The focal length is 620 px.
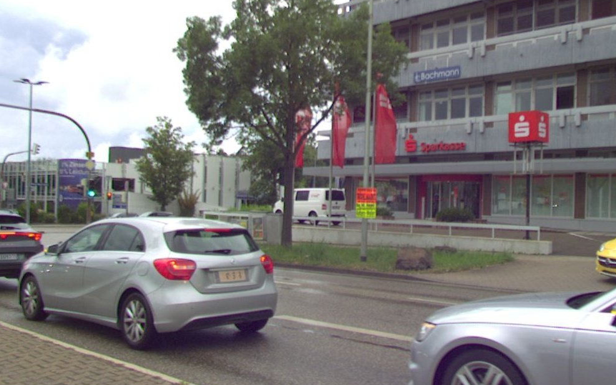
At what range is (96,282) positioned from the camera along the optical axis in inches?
289

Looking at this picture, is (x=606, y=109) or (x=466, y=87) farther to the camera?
(x=466, y=87)

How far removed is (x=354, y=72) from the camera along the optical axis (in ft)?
63.5

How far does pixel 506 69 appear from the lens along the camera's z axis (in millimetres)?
30622

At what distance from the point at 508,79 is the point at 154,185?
144ft

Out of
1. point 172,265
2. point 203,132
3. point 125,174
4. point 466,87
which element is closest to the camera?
point 172,265

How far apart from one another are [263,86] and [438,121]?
57.2 ft

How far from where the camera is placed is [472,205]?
120 ft

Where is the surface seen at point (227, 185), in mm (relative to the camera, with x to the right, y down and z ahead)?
(-9909, -754, 78007)

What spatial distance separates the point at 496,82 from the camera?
3249cm

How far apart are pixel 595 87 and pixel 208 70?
18445 mm

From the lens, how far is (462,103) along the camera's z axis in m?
39.5

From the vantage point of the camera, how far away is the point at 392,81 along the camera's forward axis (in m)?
22.6

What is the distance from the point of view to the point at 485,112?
32.9 meters

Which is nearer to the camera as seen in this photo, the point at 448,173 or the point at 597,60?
the point at 597,60

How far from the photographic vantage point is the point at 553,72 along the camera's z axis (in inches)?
1187

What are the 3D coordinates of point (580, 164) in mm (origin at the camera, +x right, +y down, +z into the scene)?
(12180, -1193, 27208)

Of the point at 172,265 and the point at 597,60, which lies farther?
the point at 597,60

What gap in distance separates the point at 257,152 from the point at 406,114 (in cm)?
3824

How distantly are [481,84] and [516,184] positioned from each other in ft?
18.4

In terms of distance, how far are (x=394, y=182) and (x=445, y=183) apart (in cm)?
622

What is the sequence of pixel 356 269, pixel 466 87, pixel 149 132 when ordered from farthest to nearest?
pixel 149 132 > pixel 466 87 > pixel 356 269

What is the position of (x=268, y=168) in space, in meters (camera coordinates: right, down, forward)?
(-4.52, -2.70, 73.12)
